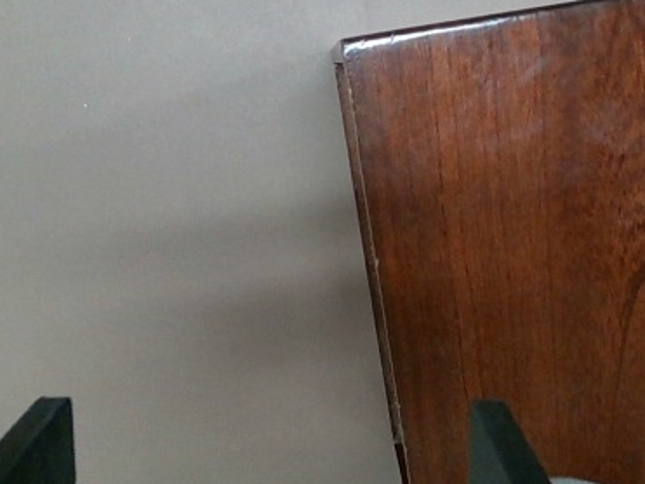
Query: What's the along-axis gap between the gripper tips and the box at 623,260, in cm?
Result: 18.2 cm ahead.
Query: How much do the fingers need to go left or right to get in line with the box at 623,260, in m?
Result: From here, 0.169 m right.
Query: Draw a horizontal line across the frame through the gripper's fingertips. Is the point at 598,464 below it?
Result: Yes.
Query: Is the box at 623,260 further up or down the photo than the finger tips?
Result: In the photo, the box at 623,260 appears further up.
